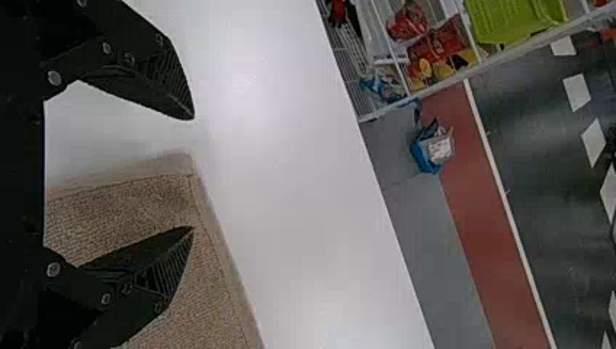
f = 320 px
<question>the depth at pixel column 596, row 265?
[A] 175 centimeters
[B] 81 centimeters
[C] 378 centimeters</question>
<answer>C</answer>
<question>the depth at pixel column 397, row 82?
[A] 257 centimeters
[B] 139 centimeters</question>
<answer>B</answer>
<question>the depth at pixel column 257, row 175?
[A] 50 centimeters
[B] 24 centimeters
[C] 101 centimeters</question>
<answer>B</answer>
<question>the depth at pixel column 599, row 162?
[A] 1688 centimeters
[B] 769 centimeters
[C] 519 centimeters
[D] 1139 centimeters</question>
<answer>C</answer>
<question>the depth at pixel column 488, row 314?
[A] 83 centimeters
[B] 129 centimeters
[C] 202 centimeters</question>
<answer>C</answer>
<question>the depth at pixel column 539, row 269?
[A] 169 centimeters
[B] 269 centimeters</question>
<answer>B</answer>
